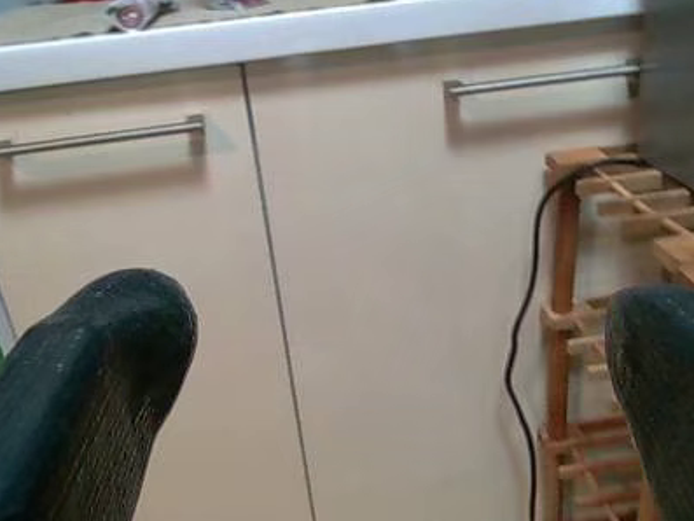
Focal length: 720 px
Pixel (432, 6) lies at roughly 62.7 centimeters from the camera.
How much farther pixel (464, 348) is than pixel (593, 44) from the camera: 14.0 centimeters.
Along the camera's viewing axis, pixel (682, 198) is 60.4 centimeters out.
